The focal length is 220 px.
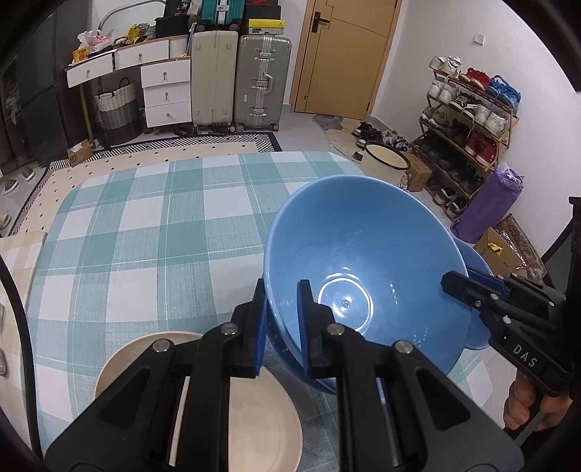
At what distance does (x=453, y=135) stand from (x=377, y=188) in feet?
7.023

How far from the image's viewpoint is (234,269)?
0.352 m

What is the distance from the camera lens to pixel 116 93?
1.325 metres

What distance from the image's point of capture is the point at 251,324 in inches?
3.33

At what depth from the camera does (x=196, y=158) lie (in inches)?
21.76

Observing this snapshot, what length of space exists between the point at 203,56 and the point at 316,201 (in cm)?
202.4

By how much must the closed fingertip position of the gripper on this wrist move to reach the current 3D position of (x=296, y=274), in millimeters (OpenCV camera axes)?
(10, 4, 54)

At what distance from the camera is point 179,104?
66.53 inches

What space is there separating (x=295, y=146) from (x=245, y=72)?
2.779 ft

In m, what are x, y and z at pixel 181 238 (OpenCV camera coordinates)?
(-0.189, 0.019, 0.376)

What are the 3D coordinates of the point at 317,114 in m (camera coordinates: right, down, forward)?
(0.432, -1.492, 2.661)

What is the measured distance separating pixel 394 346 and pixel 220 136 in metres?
2.109

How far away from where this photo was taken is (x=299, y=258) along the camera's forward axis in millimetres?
187

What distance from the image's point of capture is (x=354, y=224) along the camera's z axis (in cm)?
21.2

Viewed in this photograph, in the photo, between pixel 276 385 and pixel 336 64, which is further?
pixel 336 64

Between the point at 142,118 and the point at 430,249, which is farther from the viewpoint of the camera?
the point at 142,118

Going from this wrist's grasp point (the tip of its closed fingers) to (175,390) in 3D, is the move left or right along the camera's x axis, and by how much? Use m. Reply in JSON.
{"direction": "left", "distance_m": 0.038}

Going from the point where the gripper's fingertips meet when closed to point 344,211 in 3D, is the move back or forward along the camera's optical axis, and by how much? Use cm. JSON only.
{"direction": "forward", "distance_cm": 7.3}

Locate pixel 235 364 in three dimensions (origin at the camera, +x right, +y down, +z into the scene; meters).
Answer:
(-0.017, 0.048, 0.066)

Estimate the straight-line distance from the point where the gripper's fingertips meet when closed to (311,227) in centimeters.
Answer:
7.2

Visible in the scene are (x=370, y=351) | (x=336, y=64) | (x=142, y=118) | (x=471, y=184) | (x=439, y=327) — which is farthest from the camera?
(x=336, y=64)

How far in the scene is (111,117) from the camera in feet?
4.799

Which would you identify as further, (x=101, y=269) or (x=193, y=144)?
(x=193, y=144)

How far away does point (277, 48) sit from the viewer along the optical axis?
1.495 meters

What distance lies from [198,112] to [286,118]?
3.411ft

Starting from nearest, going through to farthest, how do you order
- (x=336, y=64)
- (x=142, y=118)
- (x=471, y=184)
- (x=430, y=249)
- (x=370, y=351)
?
(x=370, y=351) → (x=430, y=249) → (x=471, y=184) → (x=142, y=118) → (x=336, y=64)

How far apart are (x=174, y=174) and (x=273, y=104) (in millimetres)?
1801
